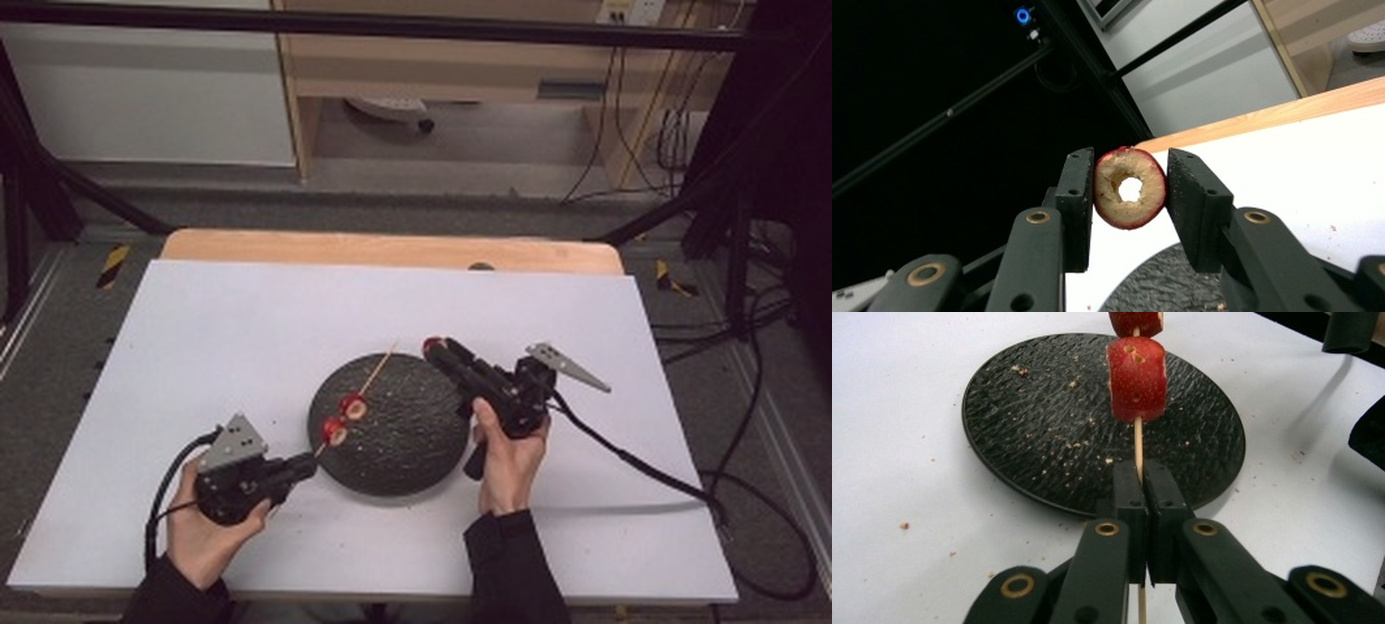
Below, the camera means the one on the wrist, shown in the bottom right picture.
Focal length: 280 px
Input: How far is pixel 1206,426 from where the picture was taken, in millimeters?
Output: 224
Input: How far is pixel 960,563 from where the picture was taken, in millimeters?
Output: 145
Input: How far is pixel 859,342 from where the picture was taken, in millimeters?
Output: 250
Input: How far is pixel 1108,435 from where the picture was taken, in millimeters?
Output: 210
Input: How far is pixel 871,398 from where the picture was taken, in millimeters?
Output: 210
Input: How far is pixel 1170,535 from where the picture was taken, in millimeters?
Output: 72
